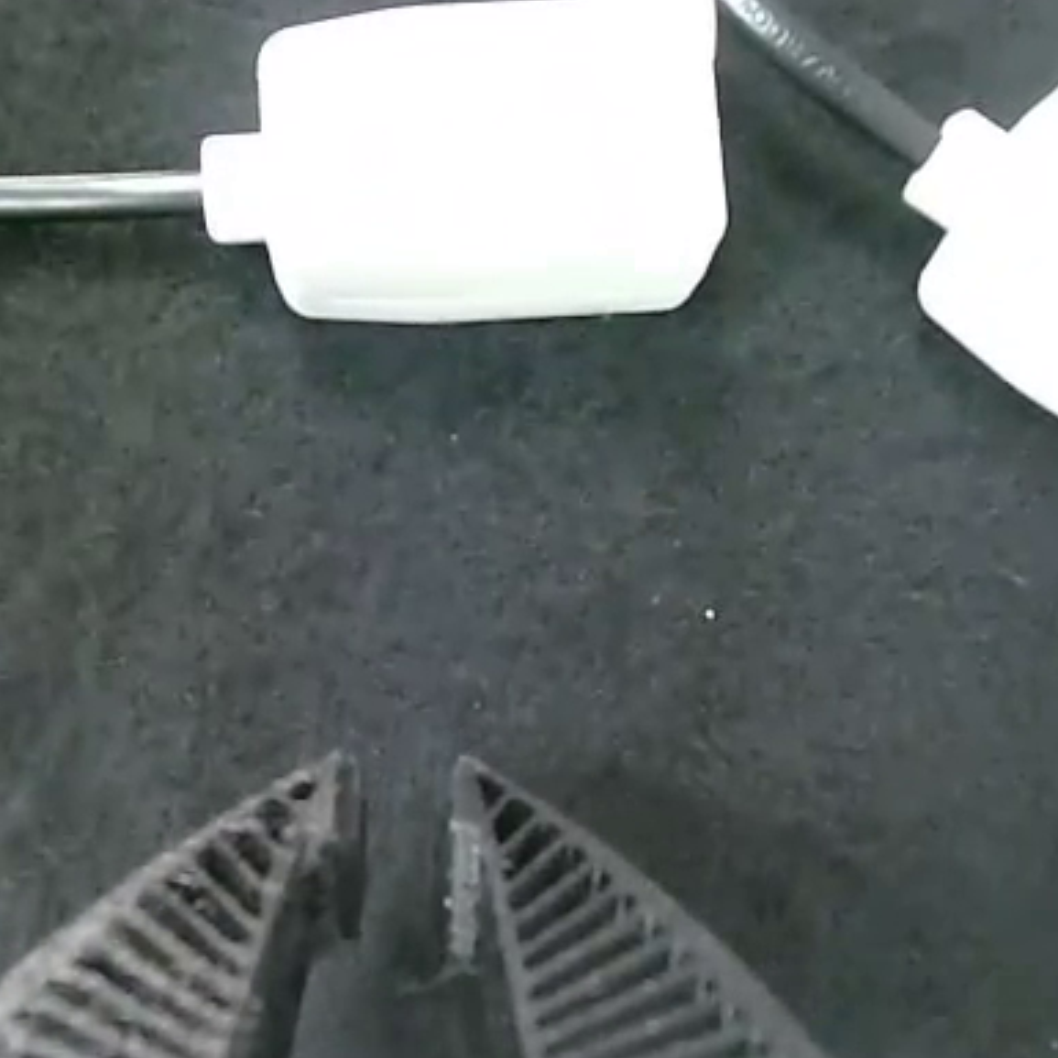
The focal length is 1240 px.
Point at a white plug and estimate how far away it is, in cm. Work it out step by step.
Pixel: (471, 160)
Endpoints: (200, 161), (719, 133)
Apparent span = √((719 - 200)² + (161 - 133)²) = 520 px
Physical span ≈ 5.7 cm
Distance from the camera = focal length · physical span / apparent span = 1240 · 5.7 / 520 = 13.6 cm
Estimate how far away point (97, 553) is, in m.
0.142
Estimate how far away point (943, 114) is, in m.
0.149
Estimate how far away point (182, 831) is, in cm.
13.7
